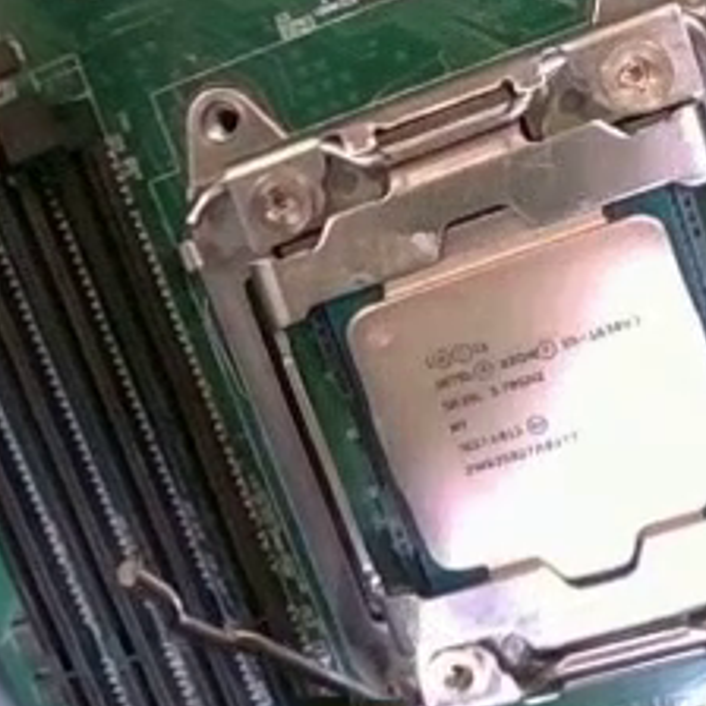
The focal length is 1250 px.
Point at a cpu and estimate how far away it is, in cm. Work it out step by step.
Position in the image: (546, 395)
Edge pixels: (492, 254), (610, 570)
Apparent size = sqrt((610 - 492)^2 + (570 - 254)^2) = 337 px
True size ≈ 4.5 cm
Distance from the camera = focal length * true size / apparent size = 1250 * 4.5 / 337 = 16.7 cm
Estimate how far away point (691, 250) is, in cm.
15.4
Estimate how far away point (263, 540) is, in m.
0.178
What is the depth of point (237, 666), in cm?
18.4
